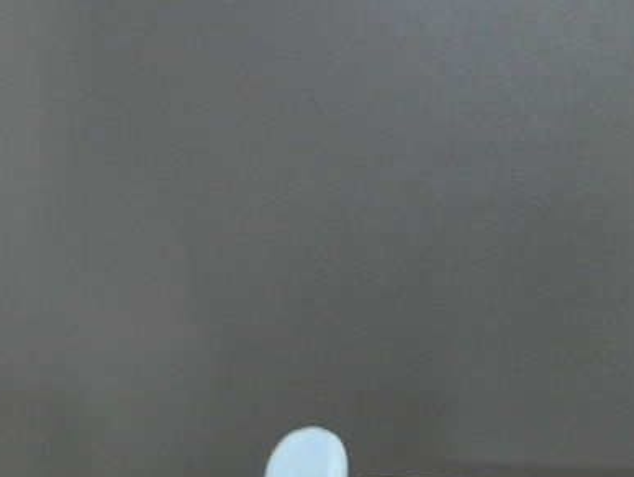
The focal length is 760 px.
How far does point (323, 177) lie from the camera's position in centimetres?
31.7

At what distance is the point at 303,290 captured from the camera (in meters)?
0.312

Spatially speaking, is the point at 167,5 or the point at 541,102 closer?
the point at 541,102

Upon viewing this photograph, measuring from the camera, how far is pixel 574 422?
297mm

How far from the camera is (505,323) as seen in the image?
30.4 centimetres

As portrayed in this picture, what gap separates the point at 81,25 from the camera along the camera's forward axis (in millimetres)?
335

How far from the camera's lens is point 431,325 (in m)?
0.306

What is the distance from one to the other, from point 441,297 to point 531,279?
35 millimetres

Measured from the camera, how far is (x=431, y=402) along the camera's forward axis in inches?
11.91

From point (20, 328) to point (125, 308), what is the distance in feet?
0.161

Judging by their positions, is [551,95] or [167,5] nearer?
[551,95]

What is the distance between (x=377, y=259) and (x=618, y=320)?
0.092 meters

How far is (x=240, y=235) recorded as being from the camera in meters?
0.317

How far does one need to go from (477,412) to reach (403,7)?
0.547ft

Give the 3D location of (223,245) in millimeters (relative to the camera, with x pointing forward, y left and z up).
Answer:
(318, 39, -3)

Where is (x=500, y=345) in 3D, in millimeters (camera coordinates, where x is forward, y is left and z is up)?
(303, -70, -41)

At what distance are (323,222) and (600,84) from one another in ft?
0.396

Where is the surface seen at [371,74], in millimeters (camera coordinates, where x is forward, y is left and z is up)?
(319, -22, 68)

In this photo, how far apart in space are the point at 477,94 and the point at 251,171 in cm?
9.7

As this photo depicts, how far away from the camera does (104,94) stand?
0.330m

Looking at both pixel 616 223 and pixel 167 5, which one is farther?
pixel 167 5
